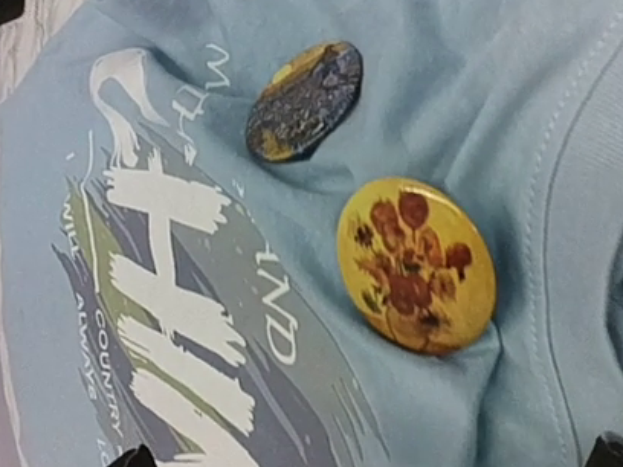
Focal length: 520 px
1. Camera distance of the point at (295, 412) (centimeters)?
16.6 centimeters
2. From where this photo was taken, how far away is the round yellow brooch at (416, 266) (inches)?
4.4 inches
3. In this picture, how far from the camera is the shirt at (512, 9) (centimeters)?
10.7 centimeters
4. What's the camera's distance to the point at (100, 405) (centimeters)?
28.7 centimeters
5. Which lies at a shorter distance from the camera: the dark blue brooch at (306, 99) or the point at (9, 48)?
the dark blue brooch at (306, 99)
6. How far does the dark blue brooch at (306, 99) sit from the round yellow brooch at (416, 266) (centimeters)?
6.7 centimeters
